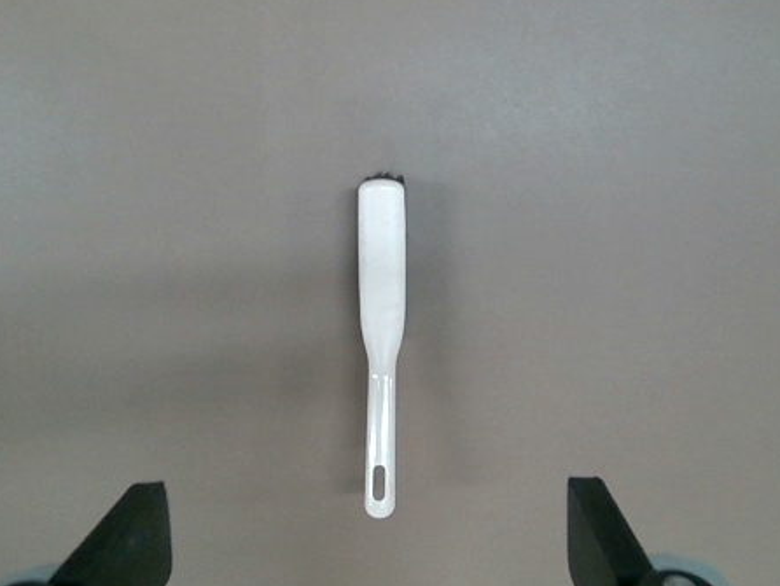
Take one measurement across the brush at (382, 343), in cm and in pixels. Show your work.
Physical size ≈ 27.5 cm
Edge pixels: (382, 179), (382, 518)
Size in pixels = 518 - 179 = 339 px
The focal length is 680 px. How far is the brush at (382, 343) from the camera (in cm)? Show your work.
Distance = focal length * physical size / size in pixels = 680 * 27.5 / 339 = 55.2 cm
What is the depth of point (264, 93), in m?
0.592
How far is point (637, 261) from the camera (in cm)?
60.4
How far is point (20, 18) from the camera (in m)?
0.588
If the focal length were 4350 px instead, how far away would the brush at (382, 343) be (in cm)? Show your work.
Distance = focal length * physical size / size in pixels = 4350 * 27.5 / 339 = 352.9 cm
